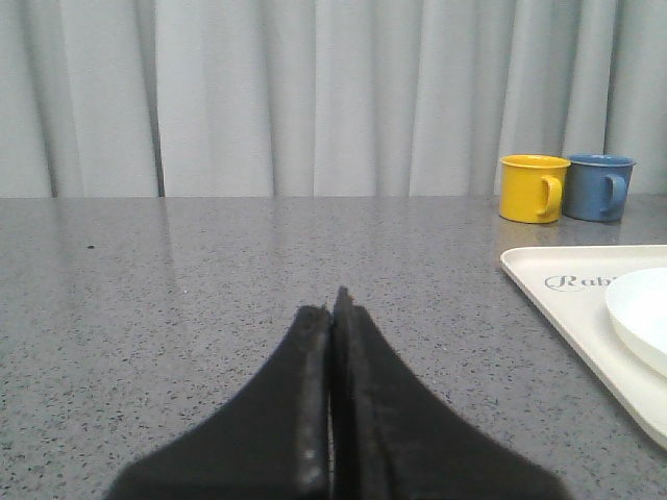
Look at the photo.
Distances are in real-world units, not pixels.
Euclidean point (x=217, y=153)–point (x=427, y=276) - 0.385 m.
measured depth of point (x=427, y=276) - 0.444 m.
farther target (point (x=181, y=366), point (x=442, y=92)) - Point (x=442, y=92).
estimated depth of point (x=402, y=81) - 0.690 m.
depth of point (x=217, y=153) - 0.705 m.
